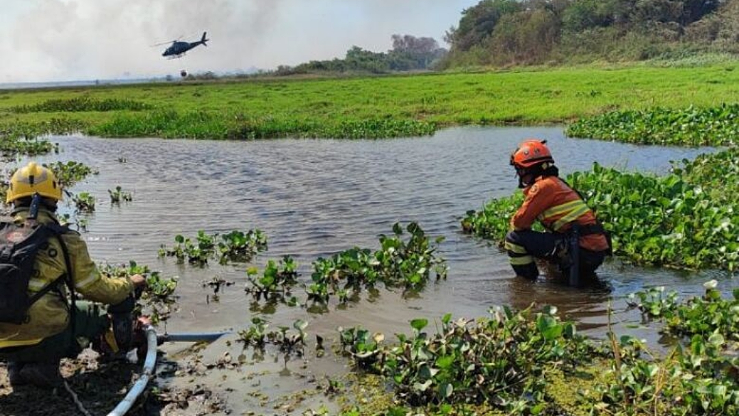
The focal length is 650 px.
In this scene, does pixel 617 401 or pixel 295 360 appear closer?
pixel 617 401

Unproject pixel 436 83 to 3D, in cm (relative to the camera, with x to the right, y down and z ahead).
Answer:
(460, -861, 4450)

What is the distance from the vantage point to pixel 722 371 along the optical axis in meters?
4.64

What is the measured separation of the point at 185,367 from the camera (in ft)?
18.4

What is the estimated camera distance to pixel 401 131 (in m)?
24.2

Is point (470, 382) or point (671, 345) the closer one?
point (470, 382)

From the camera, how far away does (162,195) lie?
1405 cm

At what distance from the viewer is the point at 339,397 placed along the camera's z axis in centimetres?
495

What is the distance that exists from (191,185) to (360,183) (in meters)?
4.05

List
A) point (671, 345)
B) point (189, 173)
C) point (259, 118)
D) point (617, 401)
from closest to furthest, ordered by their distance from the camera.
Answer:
point (617, 401) < point (671, 345) < point (189, 173) < point (259, 118)

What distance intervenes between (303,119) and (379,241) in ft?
63.3

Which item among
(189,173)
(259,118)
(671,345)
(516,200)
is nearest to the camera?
(671,345)

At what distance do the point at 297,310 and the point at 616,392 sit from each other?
3.61 m

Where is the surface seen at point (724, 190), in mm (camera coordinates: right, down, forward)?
(5662, -278, 10297)

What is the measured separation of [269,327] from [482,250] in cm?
376

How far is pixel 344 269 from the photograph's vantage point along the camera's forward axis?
7.84 m

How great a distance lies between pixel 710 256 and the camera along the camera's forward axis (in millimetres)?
7730

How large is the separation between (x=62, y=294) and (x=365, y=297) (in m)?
3.34

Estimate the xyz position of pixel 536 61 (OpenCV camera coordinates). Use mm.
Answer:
(20239, -17828, 78375)

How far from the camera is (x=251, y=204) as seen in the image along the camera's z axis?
1279 cm

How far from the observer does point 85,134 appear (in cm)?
2905

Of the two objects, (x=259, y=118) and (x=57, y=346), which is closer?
(x=57, y=346)

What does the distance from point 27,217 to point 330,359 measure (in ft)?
8.89
